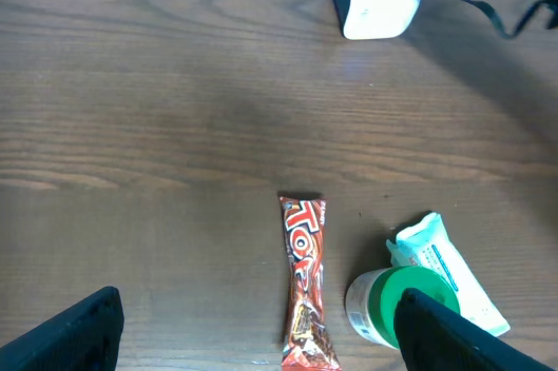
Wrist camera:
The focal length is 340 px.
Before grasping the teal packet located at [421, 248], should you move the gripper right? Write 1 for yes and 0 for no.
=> 1
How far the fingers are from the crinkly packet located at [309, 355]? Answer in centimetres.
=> About 23.0 centimeters straight-line.
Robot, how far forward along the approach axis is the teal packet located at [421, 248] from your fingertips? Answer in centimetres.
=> I'd say 20.4 centimeters.
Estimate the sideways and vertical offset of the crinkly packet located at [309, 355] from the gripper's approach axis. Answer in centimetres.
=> Move the gripper 4.5 centimeters to the right and 18.6 centimeters down.
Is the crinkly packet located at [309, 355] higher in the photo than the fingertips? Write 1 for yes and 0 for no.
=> 0.
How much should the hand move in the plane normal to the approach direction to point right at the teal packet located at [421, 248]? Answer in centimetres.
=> To line the gripper up with the teal packet located at [421, 248] in its own frame, it should move 16.2 centimeters to the right and 13.0 centimeters down.
